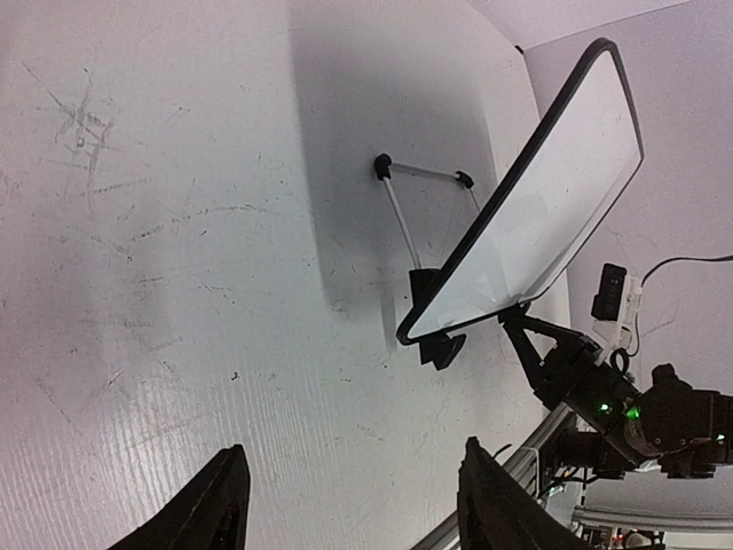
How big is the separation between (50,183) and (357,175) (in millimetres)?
212

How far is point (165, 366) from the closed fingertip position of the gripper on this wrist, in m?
0.130

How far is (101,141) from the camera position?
0.163 meters

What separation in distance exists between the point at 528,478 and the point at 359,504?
335 mm

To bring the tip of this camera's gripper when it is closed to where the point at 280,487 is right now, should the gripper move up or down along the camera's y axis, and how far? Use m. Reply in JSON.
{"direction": "down", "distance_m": 0.085}

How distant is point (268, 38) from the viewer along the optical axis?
0.801 feet

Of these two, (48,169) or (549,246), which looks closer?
(48,169)

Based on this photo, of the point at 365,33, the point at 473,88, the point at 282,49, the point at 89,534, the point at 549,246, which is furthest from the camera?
the point at 473,88

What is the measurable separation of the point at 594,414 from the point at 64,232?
1.355ft

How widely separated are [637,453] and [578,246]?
0.730ft

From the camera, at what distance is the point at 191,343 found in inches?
7.52

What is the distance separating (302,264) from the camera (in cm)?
24.9

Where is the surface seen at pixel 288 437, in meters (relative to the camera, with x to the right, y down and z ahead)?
(-0.043, 0.105, 0.225)

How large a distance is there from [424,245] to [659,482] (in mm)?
765

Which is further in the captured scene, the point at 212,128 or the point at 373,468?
the point at 373,468

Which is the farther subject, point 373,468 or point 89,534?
point 373,468

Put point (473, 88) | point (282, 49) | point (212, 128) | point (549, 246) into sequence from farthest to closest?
point (473, 88) > point (549, 246) > point (282, 49) > point (212, 128)

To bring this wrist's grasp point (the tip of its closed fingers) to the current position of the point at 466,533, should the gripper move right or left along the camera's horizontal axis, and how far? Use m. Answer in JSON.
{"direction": "right", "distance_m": 0.029}

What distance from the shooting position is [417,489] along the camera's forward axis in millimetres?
306

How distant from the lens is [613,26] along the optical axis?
23.20 inches

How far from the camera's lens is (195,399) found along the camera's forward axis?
7.39 inches

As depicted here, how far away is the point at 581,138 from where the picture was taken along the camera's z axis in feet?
0.593

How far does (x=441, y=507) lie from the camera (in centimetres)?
33.0

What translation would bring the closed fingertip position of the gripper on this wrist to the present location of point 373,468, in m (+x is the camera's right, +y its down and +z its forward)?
(0.013, 0.102, 0.179)

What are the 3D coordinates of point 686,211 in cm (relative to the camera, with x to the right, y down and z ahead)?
(61.2, -10.5, 53.8)

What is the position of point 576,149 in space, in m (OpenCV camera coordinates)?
(0.123, -0.066, 0.188)

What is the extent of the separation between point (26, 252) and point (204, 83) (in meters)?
0.141
